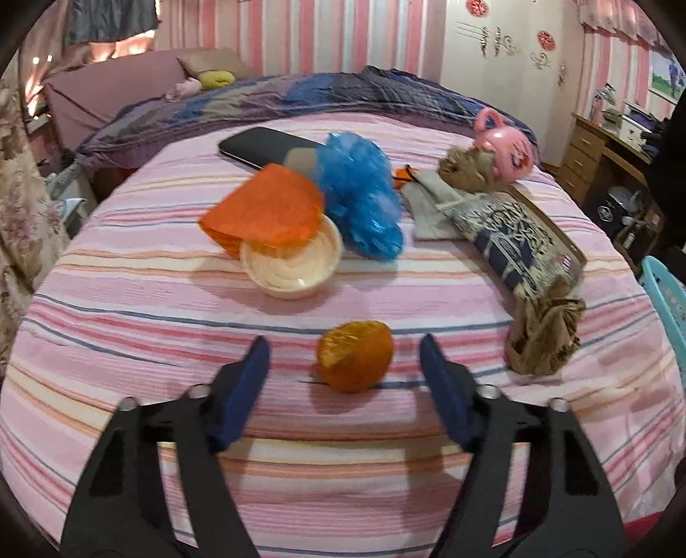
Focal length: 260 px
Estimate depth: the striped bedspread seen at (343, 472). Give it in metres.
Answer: It's 0.087 m away.
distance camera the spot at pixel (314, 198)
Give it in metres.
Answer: About 0.163 m from the camera.
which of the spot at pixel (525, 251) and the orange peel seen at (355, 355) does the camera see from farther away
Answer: I'd go with the spot at pixel (525, 251).
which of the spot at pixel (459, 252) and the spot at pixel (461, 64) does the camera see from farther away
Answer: The spot at pixel (461, 64) is more distant.
